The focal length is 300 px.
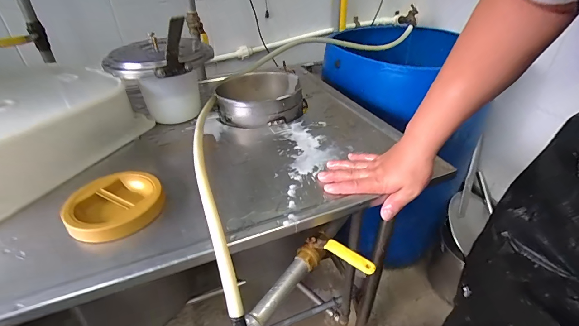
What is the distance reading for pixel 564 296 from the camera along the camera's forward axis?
43.9 centimetres

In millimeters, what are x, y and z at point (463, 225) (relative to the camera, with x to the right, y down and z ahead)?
(633, 230, 1097)

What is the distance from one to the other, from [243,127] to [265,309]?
418mm

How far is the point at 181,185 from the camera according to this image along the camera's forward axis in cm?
51.9

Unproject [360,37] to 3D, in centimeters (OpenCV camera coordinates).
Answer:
(26.8, -47.6, 115.3)

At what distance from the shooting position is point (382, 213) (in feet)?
1.57

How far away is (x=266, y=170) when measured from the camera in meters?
0.55

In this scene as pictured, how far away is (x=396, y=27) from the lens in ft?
4.06

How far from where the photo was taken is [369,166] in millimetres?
507

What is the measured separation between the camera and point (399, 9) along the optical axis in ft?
4.23

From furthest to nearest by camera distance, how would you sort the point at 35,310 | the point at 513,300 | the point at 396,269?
the point at 396,269
the point at 513,300
the point at 35,310

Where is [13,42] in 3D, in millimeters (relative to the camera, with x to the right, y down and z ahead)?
(-701, -306, 753)

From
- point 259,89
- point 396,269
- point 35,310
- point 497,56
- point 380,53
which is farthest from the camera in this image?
point 396,269

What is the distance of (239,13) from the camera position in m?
1.21

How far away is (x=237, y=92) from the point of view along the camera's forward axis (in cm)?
83.2

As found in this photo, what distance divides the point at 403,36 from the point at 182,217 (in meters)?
1.05

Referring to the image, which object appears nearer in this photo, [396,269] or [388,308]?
[388,308]

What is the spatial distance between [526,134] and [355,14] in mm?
789

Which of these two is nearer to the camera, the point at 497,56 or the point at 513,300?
the point at 497,56

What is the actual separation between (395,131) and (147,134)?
1.800ft

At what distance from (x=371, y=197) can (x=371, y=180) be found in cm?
2.7

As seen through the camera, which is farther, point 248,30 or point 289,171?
point 248,30

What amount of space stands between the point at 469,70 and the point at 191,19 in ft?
2.44
